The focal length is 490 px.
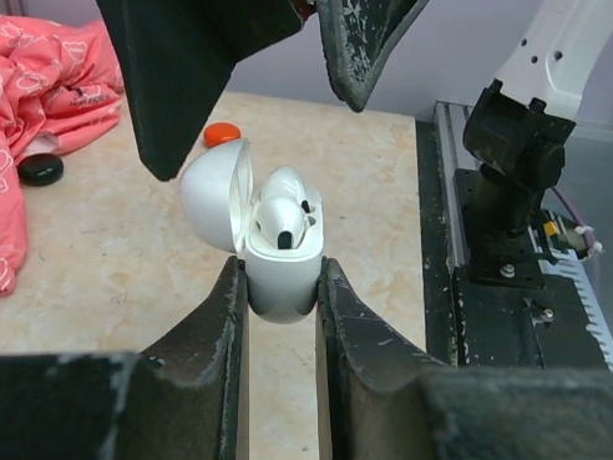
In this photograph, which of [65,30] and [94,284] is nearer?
[94,284]

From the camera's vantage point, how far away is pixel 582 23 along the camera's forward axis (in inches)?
15.48

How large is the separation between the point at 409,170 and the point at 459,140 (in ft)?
0.394

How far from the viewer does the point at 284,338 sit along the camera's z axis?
40.6cm

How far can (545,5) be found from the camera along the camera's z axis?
413 mm

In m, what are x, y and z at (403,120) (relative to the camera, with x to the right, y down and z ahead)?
(0.145, -0.166, 0.735)

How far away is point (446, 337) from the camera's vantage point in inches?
16.91

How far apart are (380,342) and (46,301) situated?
0.402 m

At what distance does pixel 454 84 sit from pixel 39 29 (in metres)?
0.635

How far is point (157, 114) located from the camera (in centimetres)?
16.4

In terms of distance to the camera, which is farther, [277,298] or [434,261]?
[434,261]

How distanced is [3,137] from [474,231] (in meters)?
0.527

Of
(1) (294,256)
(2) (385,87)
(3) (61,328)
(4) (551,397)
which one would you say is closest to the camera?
(4) (551,397)

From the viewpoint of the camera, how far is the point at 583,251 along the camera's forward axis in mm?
523

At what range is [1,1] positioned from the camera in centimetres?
76.6

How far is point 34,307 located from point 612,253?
1.875ft

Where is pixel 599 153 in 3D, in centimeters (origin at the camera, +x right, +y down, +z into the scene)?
(41.7, -10.9, 70.3)

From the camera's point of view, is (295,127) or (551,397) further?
(295,127)

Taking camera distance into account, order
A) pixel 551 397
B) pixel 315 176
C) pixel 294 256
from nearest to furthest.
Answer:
pixel 551 397 → pixel 294 256 → pixel 315 176

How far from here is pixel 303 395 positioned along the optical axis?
368 millimetres

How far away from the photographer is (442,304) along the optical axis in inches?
18.12

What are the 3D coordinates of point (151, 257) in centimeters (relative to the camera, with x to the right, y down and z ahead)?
(-15.0, 2.6, 46.4)

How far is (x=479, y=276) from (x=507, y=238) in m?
0.070
